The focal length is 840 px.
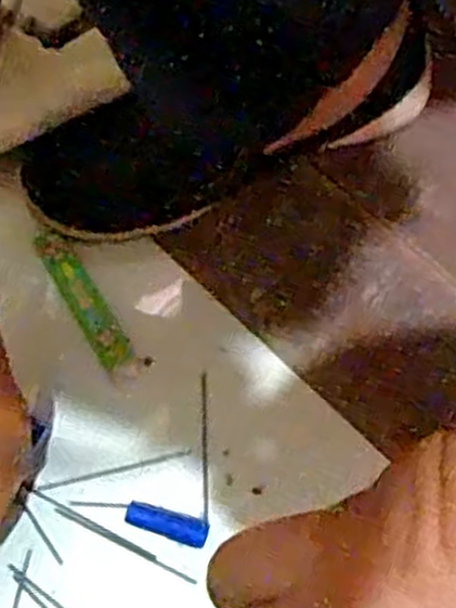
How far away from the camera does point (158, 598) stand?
458 millimetres

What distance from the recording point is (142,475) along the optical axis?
18.93 inches

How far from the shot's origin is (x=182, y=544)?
1.526 ft

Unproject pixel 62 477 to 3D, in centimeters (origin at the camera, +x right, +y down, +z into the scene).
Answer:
(-9.5, 10.0, 47.9)

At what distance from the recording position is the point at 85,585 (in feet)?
1.511

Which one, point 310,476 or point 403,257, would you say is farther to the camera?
point 403,257

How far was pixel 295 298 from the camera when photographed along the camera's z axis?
0.526 meters

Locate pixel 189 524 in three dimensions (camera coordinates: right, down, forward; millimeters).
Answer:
(-22, 124, 468)

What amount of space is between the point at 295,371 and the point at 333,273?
69 millimetres

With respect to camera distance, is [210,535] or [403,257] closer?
[210,535]

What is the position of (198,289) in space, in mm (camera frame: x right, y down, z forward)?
(-18, -8, 521)

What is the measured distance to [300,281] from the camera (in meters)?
0.529

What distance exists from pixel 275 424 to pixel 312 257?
111 mm

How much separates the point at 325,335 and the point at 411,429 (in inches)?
3.02

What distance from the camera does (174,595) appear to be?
0.457m

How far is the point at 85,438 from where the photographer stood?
489mm

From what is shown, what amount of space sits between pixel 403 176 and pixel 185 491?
24.9 cm

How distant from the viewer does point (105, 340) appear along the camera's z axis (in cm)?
51.0

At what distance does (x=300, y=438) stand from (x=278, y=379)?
0.038 meters

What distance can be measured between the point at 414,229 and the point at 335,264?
5.8cm
